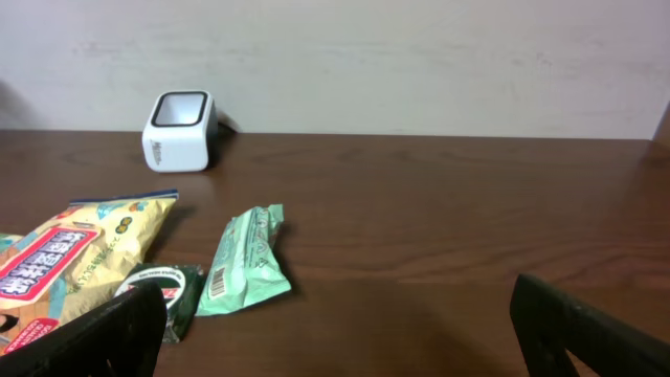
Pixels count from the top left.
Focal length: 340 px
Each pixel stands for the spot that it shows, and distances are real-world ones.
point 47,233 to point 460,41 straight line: 58.5 cm
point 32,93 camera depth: 60.0 cm
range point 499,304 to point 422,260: 7.9 cm
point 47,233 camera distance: 31.7 cm
